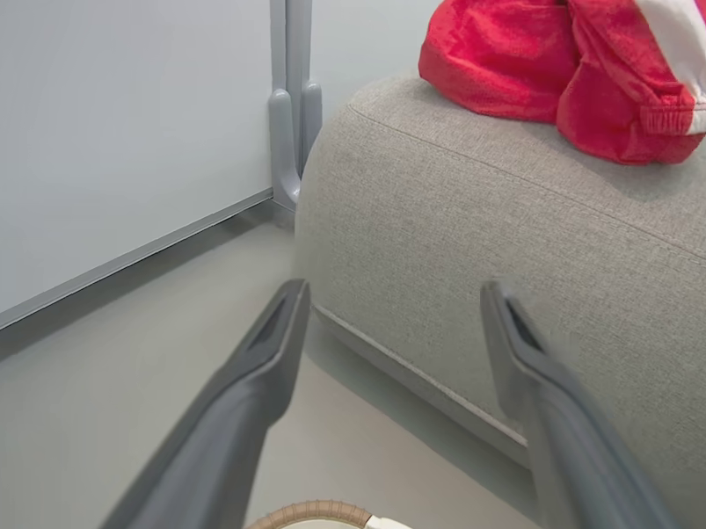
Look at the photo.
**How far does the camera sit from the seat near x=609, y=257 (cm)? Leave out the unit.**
27.2

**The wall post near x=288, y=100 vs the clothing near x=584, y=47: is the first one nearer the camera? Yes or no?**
No

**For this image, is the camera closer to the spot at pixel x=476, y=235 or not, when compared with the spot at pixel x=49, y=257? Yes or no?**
Yes

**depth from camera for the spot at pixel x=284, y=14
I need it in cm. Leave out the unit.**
60.0

